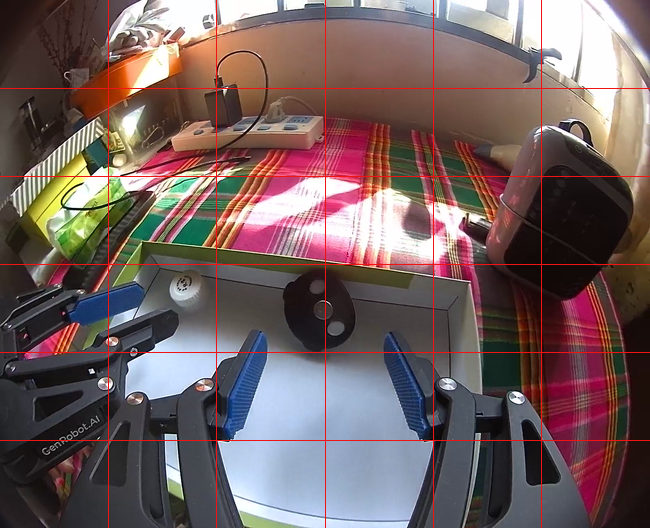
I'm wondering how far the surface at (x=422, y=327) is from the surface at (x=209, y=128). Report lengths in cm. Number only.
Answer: 41.2
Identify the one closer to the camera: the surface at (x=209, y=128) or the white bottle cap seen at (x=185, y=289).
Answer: white bottle cap seen at (x=185, y=289)
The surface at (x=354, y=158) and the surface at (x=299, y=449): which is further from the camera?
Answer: surface at (x=354, y=158)
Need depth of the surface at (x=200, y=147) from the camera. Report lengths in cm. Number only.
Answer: 33.0
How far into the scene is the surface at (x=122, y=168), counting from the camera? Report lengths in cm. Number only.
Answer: 34.9
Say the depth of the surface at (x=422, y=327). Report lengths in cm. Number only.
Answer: 15.3
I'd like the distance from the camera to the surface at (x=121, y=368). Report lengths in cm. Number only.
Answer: 7.6
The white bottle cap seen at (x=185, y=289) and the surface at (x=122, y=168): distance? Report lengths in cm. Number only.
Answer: 42.8
